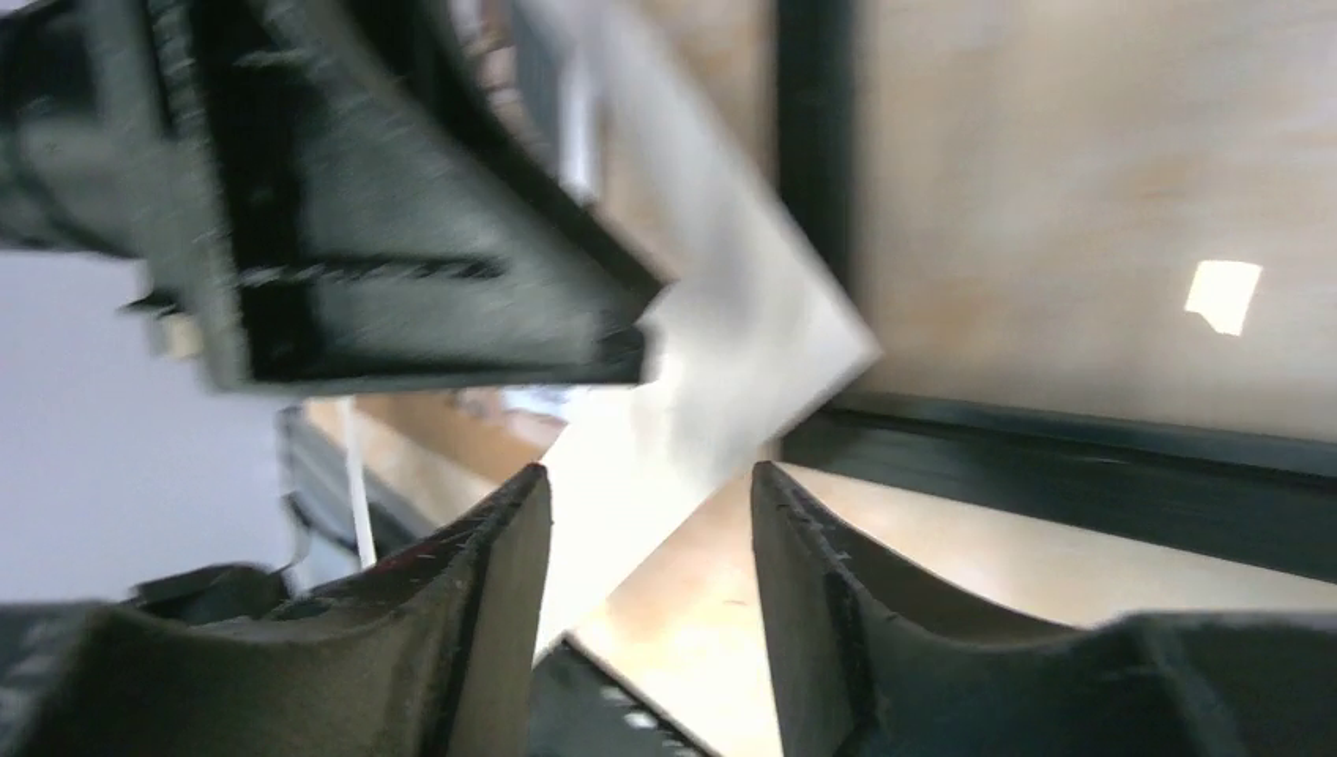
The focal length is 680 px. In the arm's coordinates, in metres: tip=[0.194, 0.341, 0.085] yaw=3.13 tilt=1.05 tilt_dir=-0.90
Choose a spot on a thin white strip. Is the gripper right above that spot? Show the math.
Thin white strip: at (763, 339)
Going straight down, the gripper lands at: (806, 440)
Offset right in the picture ~ -0.023 m
Offset up in the picture ~ 0.026 m
Picture right, in the arm's axes = (cos(yaw), sin(yaw)) = (cos(3.13), sin(3.13)) = (-1.000, 0.012)
Picture up, in the arm's axes = (-sin(yaw), cos(yaw)) = (-0.012, -1.000)
Move = offset right * picture right + offset up * picture up = -0.023 * (-1.000, 0.012) + 0.026 * (-0.012, -1.000) = (0.023, -0.026) m
Target = tip + move = (0.194, 0.341) + (0.023, -0.026) = (0.217, 0.315) m
Distance to move = sqrt(0.023**2 + (-0.026)**2) = 0.035 m
Lined up (within 0.02 m)? 0.035 >= 0.02, so no
